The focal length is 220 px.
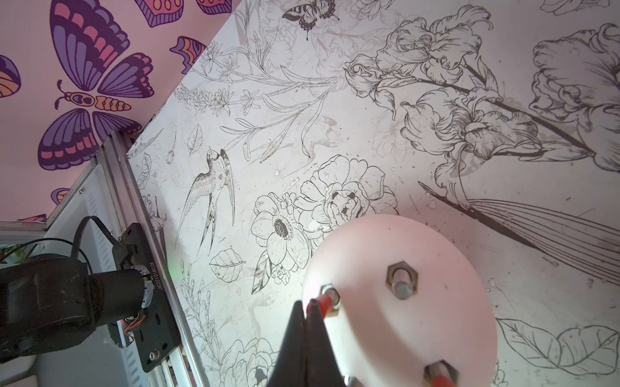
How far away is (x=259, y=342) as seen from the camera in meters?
0.250

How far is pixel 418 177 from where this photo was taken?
8.36 inches

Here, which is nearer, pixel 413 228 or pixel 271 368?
pixel 413 228

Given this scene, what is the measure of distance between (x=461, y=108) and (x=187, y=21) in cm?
45.7

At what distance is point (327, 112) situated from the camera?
0.263m

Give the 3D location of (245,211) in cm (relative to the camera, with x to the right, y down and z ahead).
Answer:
(-7.6, 2.6, 28.7)

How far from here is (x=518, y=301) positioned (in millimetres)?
170

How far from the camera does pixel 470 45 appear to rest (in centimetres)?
21.4

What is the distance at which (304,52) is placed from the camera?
0.291 meters

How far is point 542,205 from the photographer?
0.571ft

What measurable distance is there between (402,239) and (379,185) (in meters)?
0.108

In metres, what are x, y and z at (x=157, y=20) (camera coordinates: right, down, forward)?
(-0.248, -0.266, 0.368)

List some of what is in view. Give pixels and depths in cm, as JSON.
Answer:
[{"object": "sleeve", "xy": [325, 300], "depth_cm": 11.4}]

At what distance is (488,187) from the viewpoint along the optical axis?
0.190 m

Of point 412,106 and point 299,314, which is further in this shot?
point 412,106

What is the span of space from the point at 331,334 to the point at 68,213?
0.621 m

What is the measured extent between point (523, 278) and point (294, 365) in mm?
207

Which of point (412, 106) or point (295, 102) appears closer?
point (412, 106)
